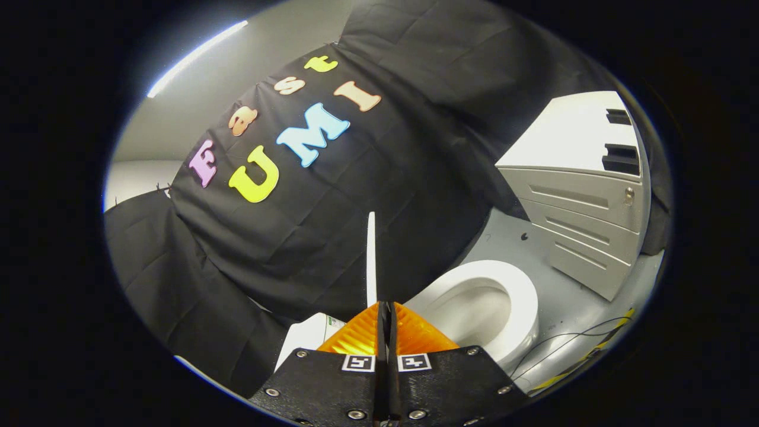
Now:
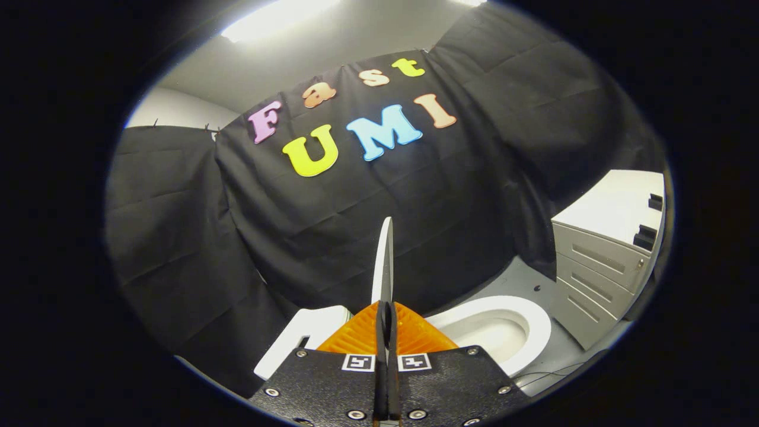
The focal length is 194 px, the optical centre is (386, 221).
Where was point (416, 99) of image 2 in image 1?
[336, 91]
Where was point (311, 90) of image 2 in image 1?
[234, 118]
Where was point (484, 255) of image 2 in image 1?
[459, 220]
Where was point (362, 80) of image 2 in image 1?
[279, 92]
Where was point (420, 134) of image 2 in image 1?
[347, 123]
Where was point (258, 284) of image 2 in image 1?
[260, 313]
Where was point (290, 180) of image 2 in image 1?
[245, 210]
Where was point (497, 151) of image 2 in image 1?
[432, 115]
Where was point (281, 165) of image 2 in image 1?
[233, 199]
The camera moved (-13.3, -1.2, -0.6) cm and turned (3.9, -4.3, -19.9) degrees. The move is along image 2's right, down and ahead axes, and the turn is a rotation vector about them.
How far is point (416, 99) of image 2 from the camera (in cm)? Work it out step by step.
Match in image 1: (336, 91)
Lens distortion: too large to triangulate
Depth by eye ≈ 102.1 cm
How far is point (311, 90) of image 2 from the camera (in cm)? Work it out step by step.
Match in image 1: (234, 118)
Lens distortion: too large to triangulate
Depth by eye ≈ 97.6 cm
